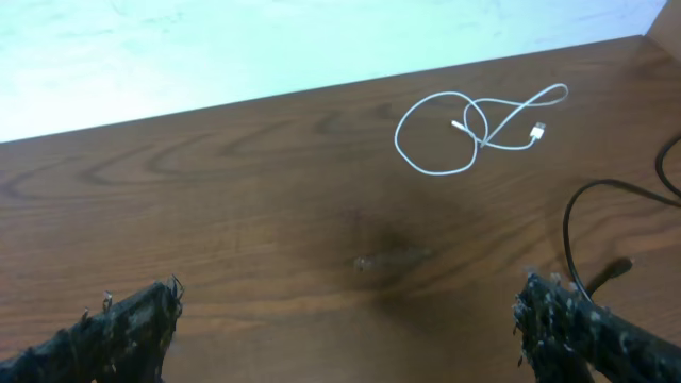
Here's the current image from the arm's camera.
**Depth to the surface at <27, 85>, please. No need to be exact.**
48 centimetres

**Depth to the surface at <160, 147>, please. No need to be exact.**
50 centimetres

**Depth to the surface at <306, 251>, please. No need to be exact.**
38 centimetres

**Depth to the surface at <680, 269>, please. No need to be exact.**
34 centimetres

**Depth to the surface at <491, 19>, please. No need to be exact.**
51 centimetres

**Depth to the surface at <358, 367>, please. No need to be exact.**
31 centimetres

